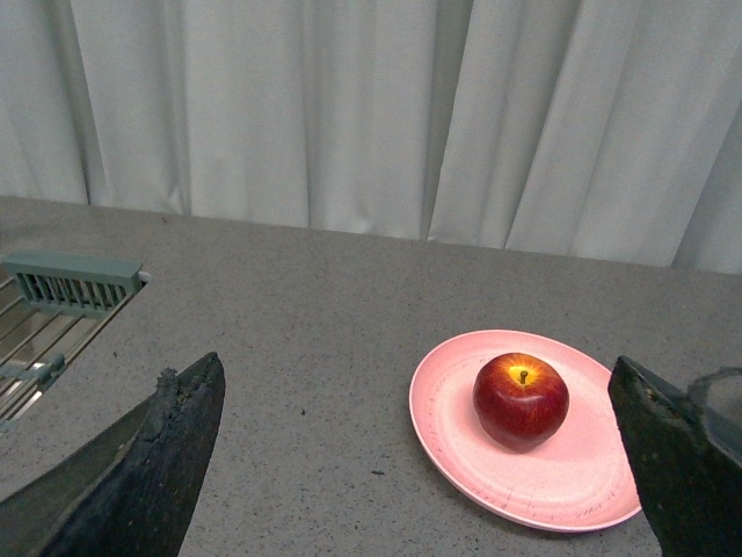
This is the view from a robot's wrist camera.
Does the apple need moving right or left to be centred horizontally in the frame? left
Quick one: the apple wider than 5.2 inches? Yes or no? no
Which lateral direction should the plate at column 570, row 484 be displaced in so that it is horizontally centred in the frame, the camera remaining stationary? left
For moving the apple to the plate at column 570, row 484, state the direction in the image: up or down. down
